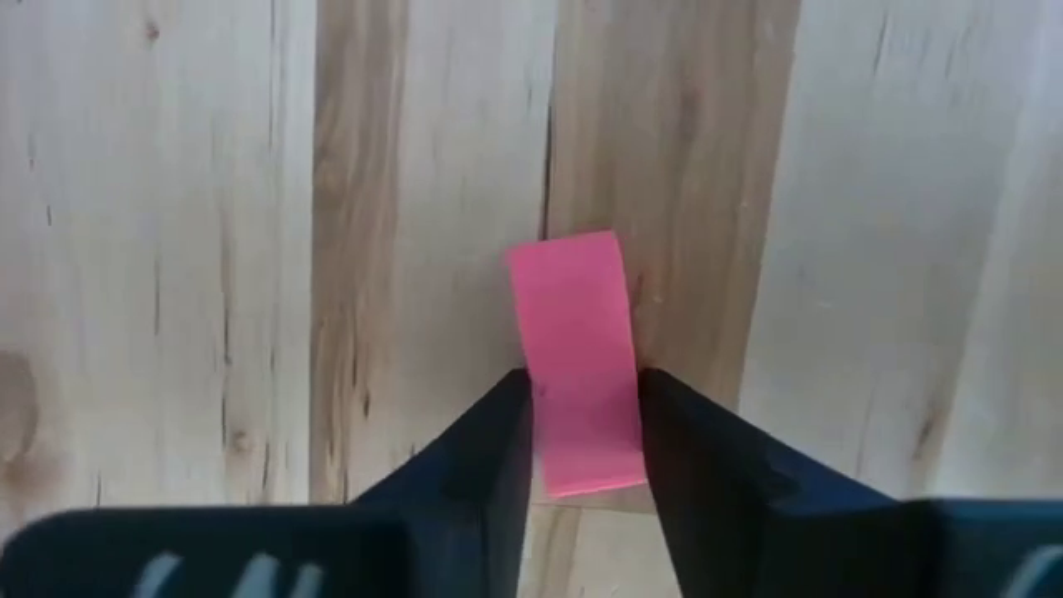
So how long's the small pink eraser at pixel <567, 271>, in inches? Looks like 1.8 inches.
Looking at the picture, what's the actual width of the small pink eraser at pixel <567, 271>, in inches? 0.7 inches or so.
